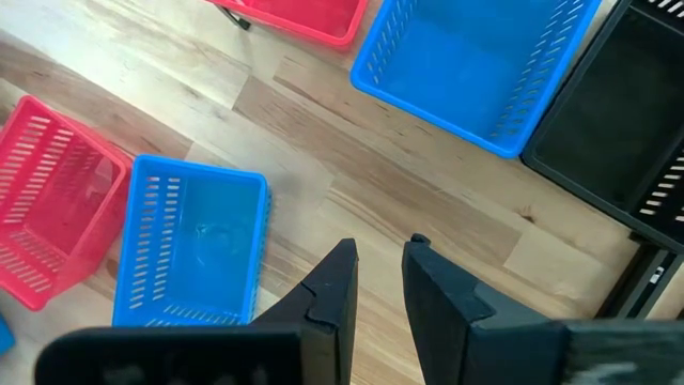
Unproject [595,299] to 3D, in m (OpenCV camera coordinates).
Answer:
(0.222, 0.095, 0.309)

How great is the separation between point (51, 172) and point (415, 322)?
0.409 m

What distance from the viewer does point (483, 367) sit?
5.6cm

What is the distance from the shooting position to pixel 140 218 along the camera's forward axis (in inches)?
11.52

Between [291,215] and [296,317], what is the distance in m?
0.274

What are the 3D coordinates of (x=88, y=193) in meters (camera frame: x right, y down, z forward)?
(-0.264, -0.002, 0.348)

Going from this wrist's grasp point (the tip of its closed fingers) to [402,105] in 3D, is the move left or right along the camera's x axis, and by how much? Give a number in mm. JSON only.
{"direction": "right", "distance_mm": 23}

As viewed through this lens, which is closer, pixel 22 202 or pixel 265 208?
pixel 265 208

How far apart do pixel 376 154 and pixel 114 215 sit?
0.243m

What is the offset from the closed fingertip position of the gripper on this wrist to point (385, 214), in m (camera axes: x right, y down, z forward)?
(0.024, 0.000, 0.214)

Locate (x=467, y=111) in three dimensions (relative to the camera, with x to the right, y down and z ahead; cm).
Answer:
(10.3, -7.2, 29.9)

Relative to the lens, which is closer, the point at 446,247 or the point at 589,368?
the point at 589,368

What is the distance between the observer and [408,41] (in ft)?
0.990

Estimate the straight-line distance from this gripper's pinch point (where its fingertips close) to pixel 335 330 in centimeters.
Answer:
5.4

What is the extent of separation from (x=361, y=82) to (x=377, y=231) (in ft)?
0.499

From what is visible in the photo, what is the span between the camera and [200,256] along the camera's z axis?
33.8cm

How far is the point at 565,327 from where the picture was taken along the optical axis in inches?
1.54

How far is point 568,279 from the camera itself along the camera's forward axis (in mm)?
311

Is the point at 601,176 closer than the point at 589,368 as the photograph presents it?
No

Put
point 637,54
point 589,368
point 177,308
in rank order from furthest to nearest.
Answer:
point 177,308
point 637,54
point 589,368

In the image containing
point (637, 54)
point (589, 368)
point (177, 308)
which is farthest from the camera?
point (177, 308)

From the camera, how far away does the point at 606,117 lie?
0.293 metres

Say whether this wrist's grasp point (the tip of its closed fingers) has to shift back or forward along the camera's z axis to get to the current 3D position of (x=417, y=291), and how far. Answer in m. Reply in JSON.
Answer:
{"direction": "back", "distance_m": 0.022}

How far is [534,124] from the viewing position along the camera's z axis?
0.207 metres

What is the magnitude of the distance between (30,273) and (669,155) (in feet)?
1.874

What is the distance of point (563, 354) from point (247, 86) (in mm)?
338

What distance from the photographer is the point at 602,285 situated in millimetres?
308
